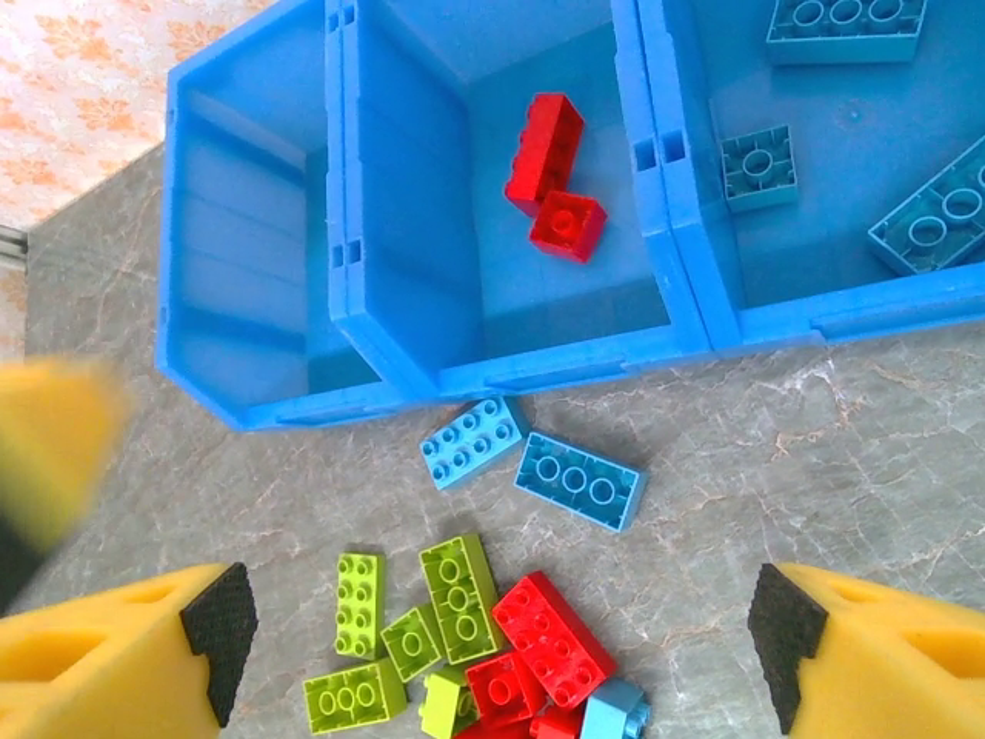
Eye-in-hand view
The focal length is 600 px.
<question>Is the gripper pointing at the blue bin @ <447, 296> tightly enough, meaning within 2 centimeters?</question>
<answer>No.</answer>
<question>In the direction the gripper is pointing, how far off is the blue bin @ <447, 296>? Use centimeters.</question>
<answer>25.7</answer>
<question>pointing at the red lego @ <534, 616>: required horizontal and vertical move
Use centimeters. Use signs: + is left and down.</question>
<answer>-1.8, 18.4</answer>
<question>What's the left-right separation from the fingertips to the angled light blue brick @ <573, 478>? Use centimeters. Use signs: + is left.</question>
<answer>-3.9</answer>
<question>Guess how far the red lego @ <534, 616> is from the lens. Use centimeters.</question>
<answer>31.5</answer>
<question>What's the camera's distance to the angled light blue brick @ <573, 478>? Use centimeters.</question>
<answer>32.2</answer>
